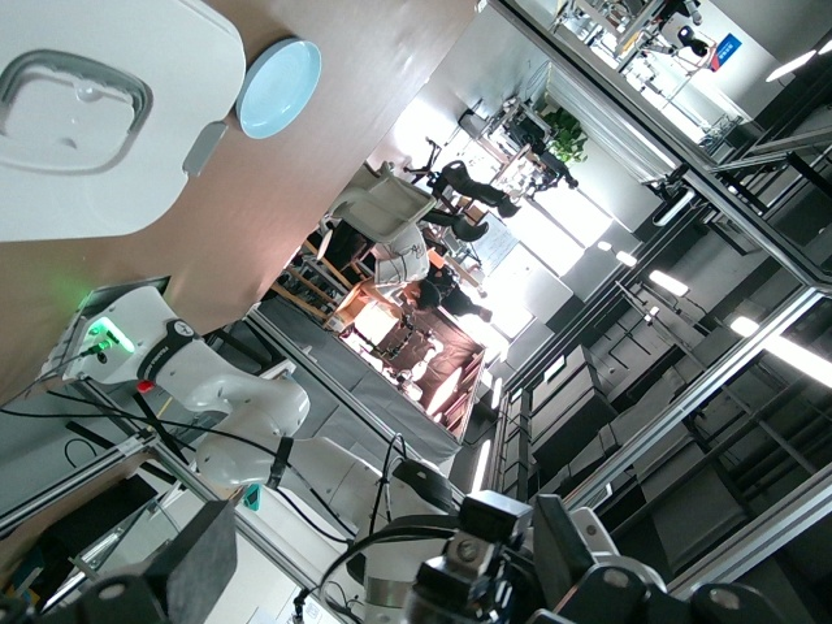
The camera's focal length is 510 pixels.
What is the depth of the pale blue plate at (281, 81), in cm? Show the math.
Real size ≈ 17.5 cm
Edges: (244, 130), (310, 43)
Size in pixels = √((310 - 244)² + (130 - 43)²) = 109 px
Distance = focal length × real size / size in pixels = 510 × 17.5 / 109 = 81.9 cm
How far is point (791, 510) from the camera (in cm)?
86.0
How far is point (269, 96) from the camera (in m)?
0.820
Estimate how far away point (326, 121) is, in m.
1.115
